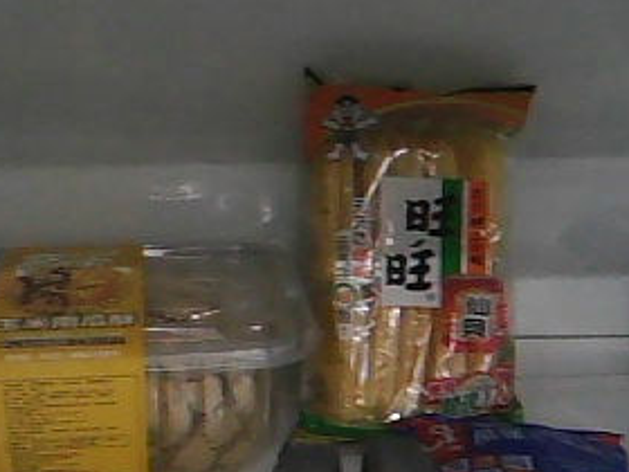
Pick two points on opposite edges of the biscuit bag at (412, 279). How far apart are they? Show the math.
Real span ≈ 17.6 cm
Edges: (407, 414), (419, 93)
Span in the image = √((419 − 407)² + (414 − 93)²) = 321 px
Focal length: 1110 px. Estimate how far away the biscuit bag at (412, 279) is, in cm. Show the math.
Depth = focal length × real span / span in the image = 1110 × 17.6 / 321 = 60.9 cm
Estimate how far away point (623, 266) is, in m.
0.70
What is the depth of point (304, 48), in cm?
63.0
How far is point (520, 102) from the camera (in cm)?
62.2
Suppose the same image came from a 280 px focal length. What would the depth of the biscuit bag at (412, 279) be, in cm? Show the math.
Depth = focal length × real span / span in the image = 280 × 17.6 / 321 = 15.4 cm
